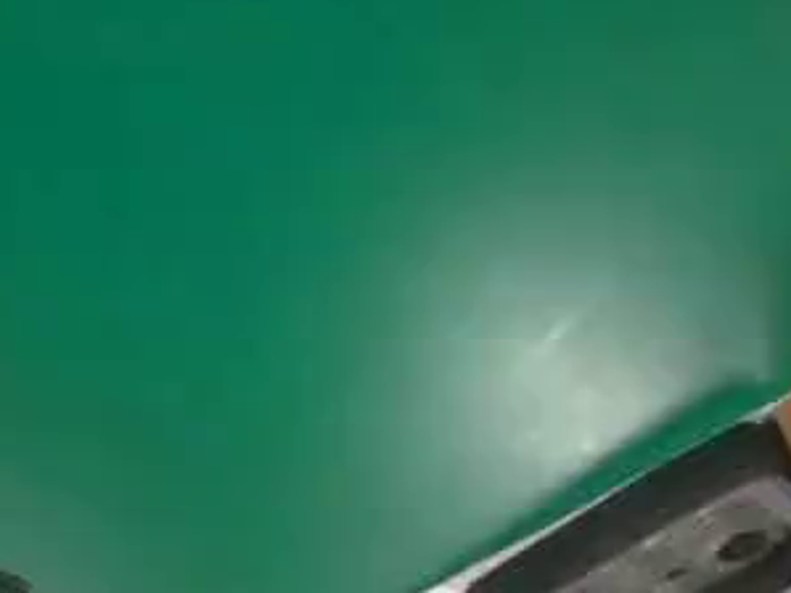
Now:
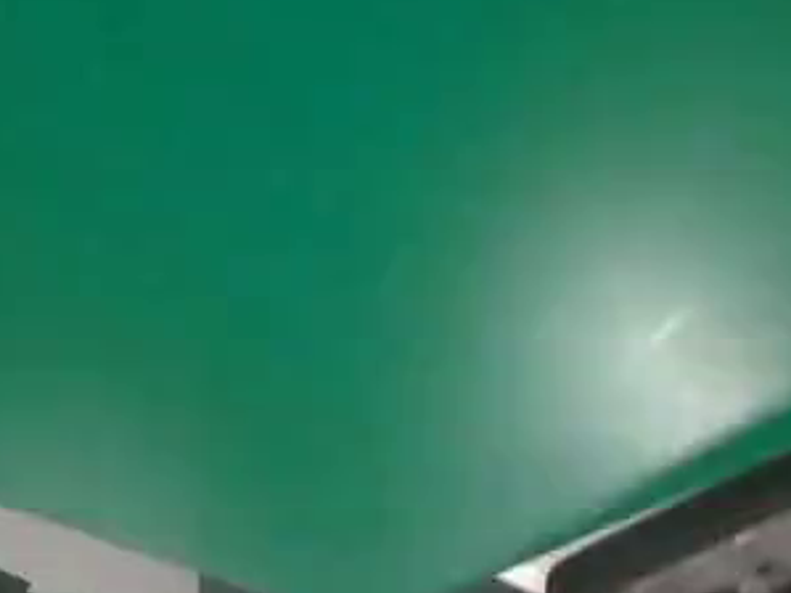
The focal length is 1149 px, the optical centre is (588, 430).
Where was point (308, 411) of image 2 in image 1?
[208, 441]
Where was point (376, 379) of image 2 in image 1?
[274, 404]
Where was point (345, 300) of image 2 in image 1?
[236, 324]
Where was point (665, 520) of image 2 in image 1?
[574, 532]
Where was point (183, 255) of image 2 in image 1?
[70, 287]
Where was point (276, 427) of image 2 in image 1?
[177, 460]
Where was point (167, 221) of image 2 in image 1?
[52, 252]
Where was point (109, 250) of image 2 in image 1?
out of view
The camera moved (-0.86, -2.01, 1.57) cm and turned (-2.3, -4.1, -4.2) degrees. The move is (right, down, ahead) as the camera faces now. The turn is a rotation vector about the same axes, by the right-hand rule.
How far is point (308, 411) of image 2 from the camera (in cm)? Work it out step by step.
Match in image 1: (208, 441)
Lens distortion: small
With the camera's turn undone = (208, 441) rotated by (2.3, 4.1, 4.2) degrees = (299, 371)
Parallax in y = 371 − 411 = -40 px
Pixels from centre = 371 − 430 = -59 px
Depth = (focal length × move down − pixels from centre × move ahead) ÷ parallax = (1149 × (-2.01) − (-59) × 1.57) ÷ (-40) = (-2309.49 − (-92.63)) ÷ (-40) = -2216.86 ÷ (-40) = 55.4 cm
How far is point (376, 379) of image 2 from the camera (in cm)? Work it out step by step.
Match in image 1: (274, 404)
Lens distortion: small
With the camera's turn undone = (274, 404) rotated by (2.3, 4.1, 4.2) degrees = (365, 339)
Parallax in y = 339 − 379 = -40 px
Pixels from centre = 339 − 430 = -91 px
Depth = (focal length × move down − pixels from centre × move ahead) ÷ parallax = (1149 × (-2.01) − (-91) × 1.57) ÷ (-40) = (-2309.49 − (-142.87)) ÷ (-40) = -2166.62 ÷ (-40) = 54.2 cm
